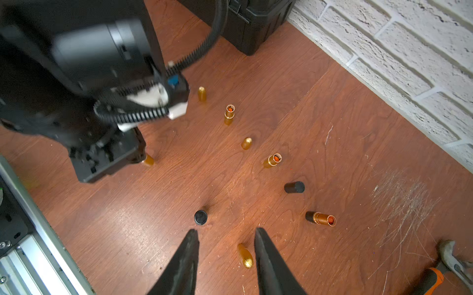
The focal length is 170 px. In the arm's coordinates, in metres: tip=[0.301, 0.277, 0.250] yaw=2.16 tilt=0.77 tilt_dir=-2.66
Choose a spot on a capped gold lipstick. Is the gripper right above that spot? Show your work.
Capped gold lipstick: at (245, 255)
Going straight down, the gripper lands at: (216, 212)
Error right in the picture ≈ 0.046 m
Error up in the picture ≈ -0.056 m
Picture right, in the arm's axes = (cos(yaw), sin(yaw)) = (cos(2.16), sin(2.16)) = (-0.556, 0.831)
Picture up, in the arm's axes = (-sin(yaw), cos(yaw)) = (-0.831, -0.556)
Move = error right × picture right + error up × picture up = 0.046 × (-0.556, 0.831) + (-0.056) × (-0.831, -0.556) = (0.021, 0.069) m
New position = tip + move = (0.301, 0.277) + (0.021, 0.069) = (0.322, 0.346) m
Length of the move = √(0.021² + 0.069²) = 0.072 m
Lined up (within 0.02 m)? 0.072 ≥ 0.02, so no
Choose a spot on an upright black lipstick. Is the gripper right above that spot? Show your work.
Upright black lipstick: at (201, 216)
Going straight down, the gripper lands at: (216, 212)
Error right in the picture ≈ -0.025 m
Error up in the picture ≈ -0.001 m
Picture right, in the arm's axes = (cos(yaw), sin(yaw)) = (cos(2.16), sin(2.16)) = (-0.556, 0.831)
Picture up, in the arm's axes = (-sin(yaw), cos(yaw)) = (-0.831, -0.556)
Move = error right × picture right + error up × picture up = -0.025 × (-0.556, 0.831) + (-0.001) × (-0.831, -0.556) = (0.015, -0.020) m
New position = tip + move = (0.301, 0.277) + (0.015, -0.020) = (0.316, 0.257) m
Length of the move = √(0.015² + (-0.020)²) = 0.025 m
Lined up (within 0.02 m)? 0.025 ≥ 0.02, so no
